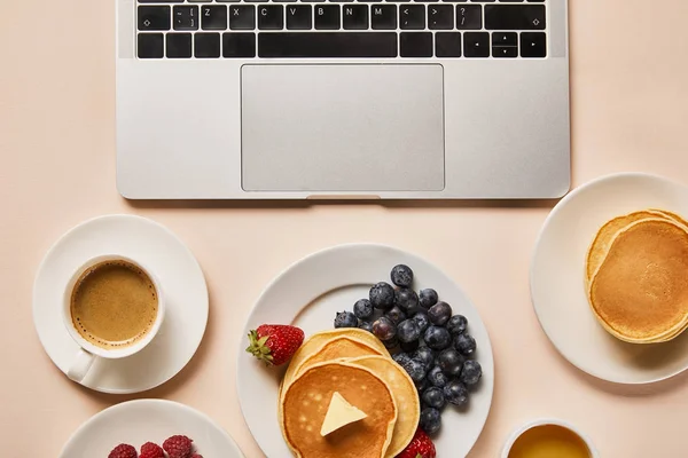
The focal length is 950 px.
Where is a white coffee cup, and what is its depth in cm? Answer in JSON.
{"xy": [92, 348], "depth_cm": 61.2}
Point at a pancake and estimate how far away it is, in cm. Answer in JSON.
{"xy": [327, 339], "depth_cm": 62.9}
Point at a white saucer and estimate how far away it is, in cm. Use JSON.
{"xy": [173, 286], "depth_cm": 64.0}
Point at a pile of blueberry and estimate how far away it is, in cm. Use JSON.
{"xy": [420, 341], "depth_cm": 63.7}
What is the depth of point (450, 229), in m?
0.65
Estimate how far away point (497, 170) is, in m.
0.63
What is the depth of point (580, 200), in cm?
63.8
